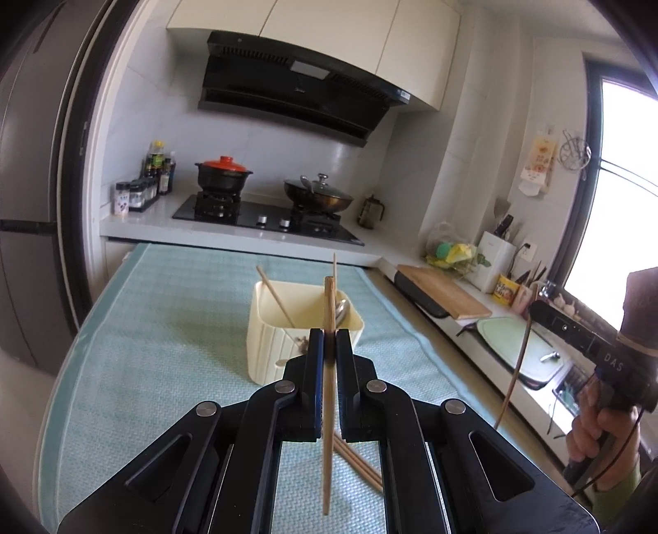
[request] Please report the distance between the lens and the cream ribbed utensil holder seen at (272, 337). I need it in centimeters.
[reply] Looks like 32.0 cm.
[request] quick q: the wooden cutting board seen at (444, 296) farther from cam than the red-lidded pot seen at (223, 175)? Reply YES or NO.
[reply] NO
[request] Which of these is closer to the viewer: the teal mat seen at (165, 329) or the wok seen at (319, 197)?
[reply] The teal mat.
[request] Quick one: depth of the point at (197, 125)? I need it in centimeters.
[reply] 97.6 cm or so.
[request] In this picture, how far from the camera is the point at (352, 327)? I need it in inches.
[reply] That's 15.3 in.
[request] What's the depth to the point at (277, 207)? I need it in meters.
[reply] Somewhere near 1.231 m.
